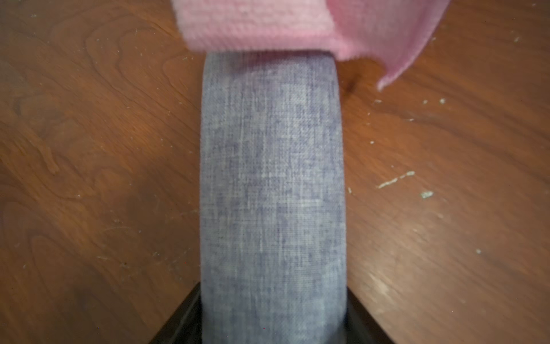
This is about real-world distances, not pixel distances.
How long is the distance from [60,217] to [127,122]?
0.079 m

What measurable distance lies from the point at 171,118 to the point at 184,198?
0.051 metres

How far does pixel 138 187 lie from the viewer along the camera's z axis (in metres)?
0.127

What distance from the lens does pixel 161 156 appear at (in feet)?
0.414

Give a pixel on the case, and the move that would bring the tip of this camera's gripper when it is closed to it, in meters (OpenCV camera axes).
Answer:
[272,193], offset (0.000, -0.044, -0.027)

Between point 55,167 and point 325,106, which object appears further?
point 55,167

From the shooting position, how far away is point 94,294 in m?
0.123

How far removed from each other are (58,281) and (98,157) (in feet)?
0.269

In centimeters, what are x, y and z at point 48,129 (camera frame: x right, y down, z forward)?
(-17.2, -3.4, 14.8)

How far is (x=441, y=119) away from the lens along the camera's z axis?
3.92 inches

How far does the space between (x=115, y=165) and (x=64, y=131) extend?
5.7 centimetres

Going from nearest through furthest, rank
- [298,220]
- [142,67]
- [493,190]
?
[298,220] < [493,190] < [142,67]

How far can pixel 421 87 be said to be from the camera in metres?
0.103

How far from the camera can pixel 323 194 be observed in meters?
0.071

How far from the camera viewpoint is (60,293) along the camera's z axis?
0.420 feet

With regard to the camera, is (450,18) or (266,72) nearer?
(266,72)

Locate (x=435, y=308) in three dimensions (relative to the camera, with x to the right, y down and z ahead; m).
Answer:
(0.077, 0.059, 0.090)

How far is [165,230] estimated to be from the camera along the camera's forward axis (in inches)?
4.68
